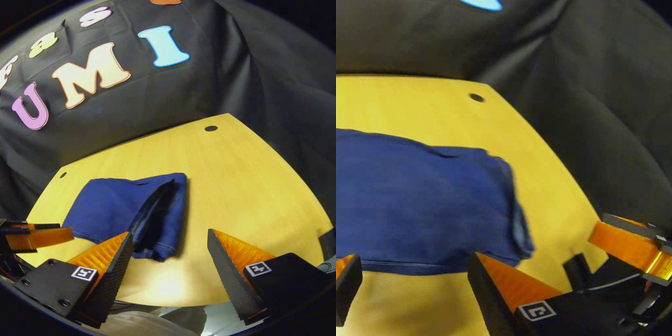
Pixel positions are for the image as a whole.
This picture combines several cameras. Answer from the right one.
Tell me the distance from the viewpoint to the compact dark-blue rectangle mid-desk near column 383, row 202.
232 mm.
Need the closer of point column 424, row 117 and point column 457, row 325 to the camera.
Point column 457, row 325.
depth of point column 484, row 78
759 mm.
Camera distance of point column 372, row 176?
248 mm.
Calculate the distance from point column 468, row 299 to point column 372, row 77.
621 mm.
